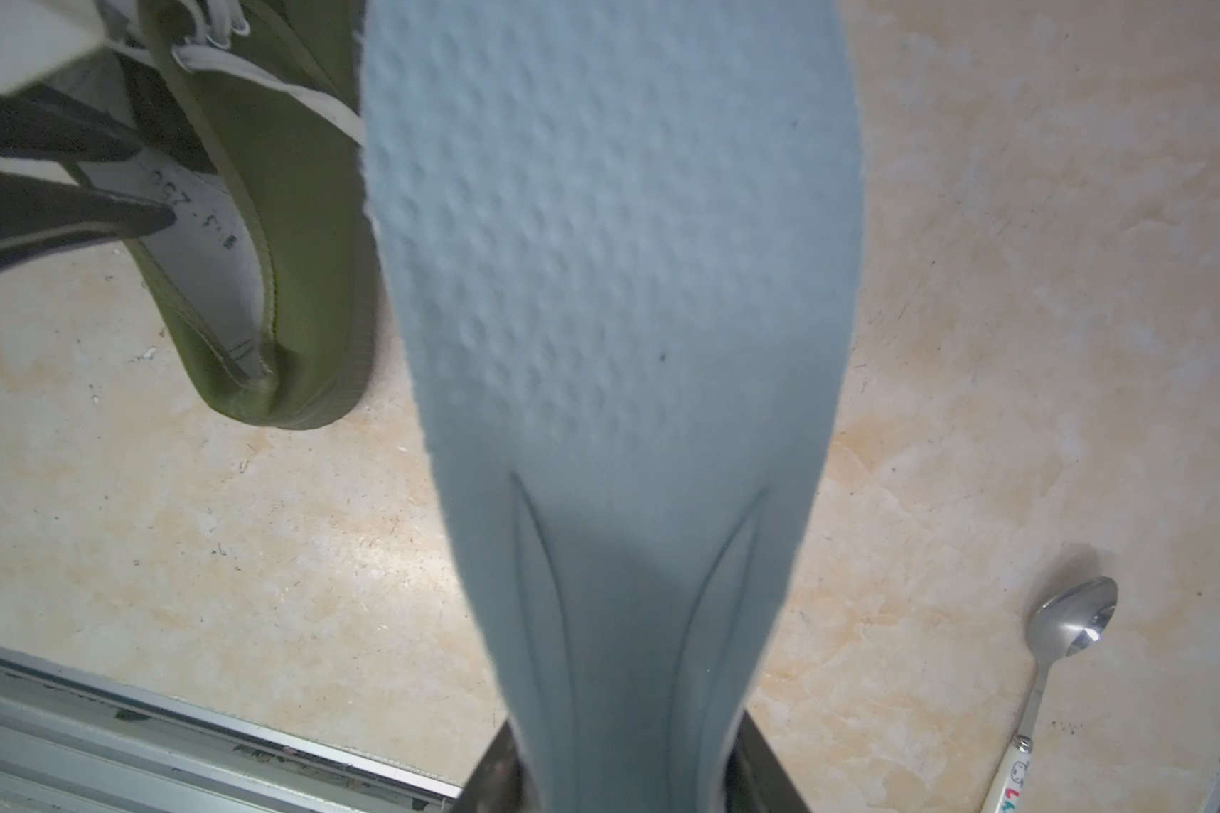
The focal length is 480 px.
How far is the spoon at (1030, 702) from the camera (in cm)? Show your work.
Actual size ≈ 13.4 cm
Edge pixels: (983, 803), (1088, 580)
Size in pixels = √((1088 − 983)² + (803 − 580)²) = 246 px
Distance = focal length × actual size ÷ size in pixels = 480 × 13.4 ÷ 246 = 26.1 cm
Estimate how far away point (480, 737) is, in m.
0.287
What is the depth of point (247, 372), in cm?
22.0
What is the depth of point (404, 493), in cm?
27.1
